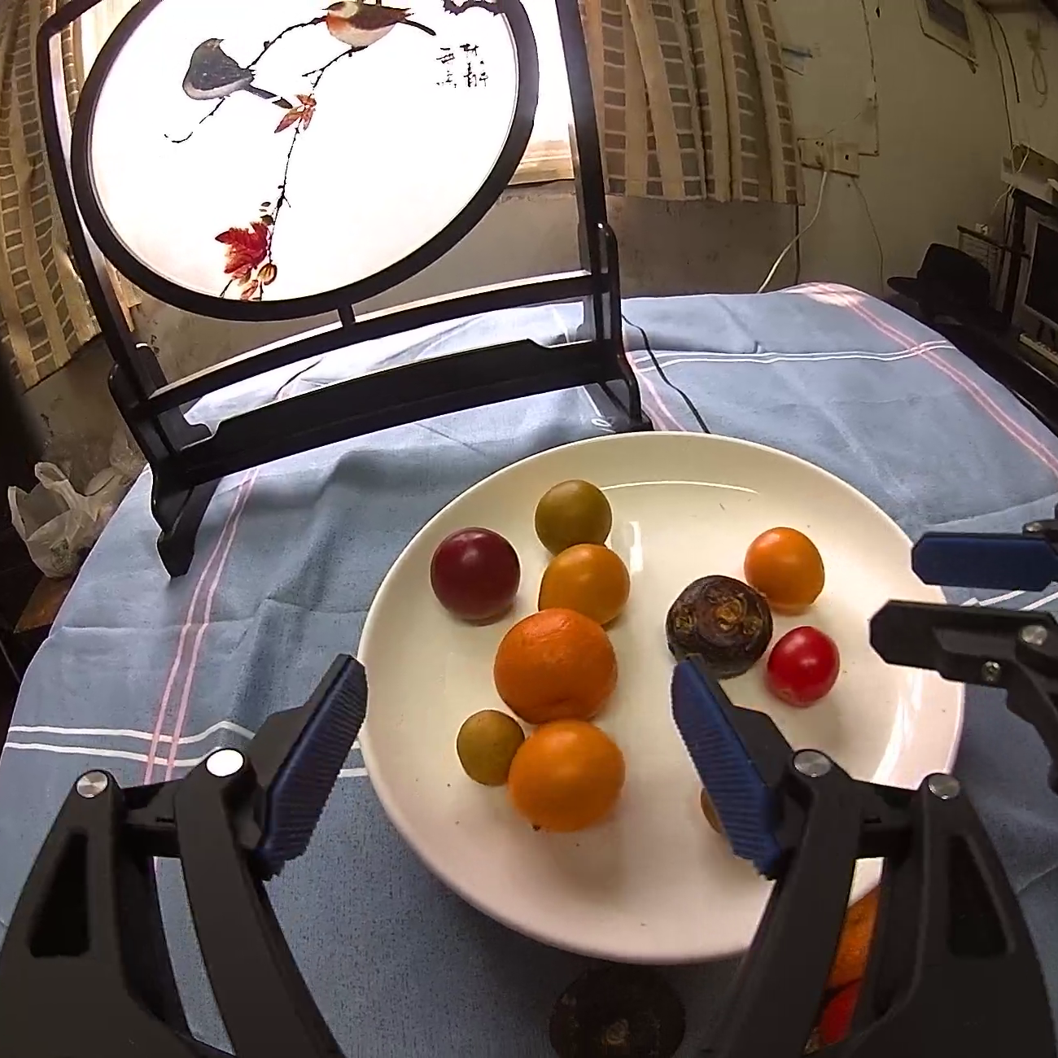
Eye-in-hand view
Query: From the camera's view, to catch the orange located at (x=554, y=666) before it topples sideways into the red tomato located at (x=802, y=666), put the support on its right or left side?
Result: right
Query: If the dark wrinkled fruit located at (x=721, y=618) slides left in the image, does the sideways gap between it and the orange located at (x=554, y=666) get smaller?
Result: yes
